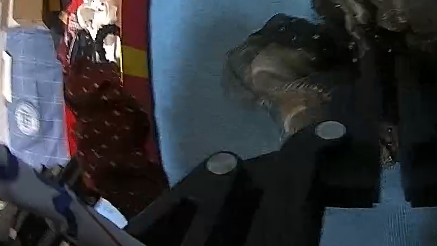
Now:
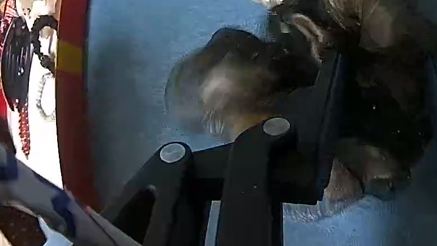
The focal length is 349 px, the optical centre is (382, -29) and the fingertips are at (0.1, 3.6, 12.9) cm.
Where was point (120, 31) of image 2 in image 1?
[180, 32]
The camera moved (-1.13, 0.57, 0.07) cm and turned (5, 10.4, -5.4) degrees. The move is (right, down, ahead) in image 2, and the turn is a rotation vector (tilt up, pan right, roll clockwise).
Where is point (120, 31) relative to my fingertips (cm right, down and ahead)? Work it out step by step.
Match in image 1: (180, 32)
Lens distortion: too large to triangulate
Depth ≈ 20.5 cm
Right of the camera ≈ -19.7 cm
Down from the camera ≈ 4.5 cm
From the fingertips = (right, down, depth) - fingertips = (-19.7, 4.5, 20.5) - (0.1, 3.6, 12.9) = (-19.8, 0.9, 7.6) cm
Between the fingers? no
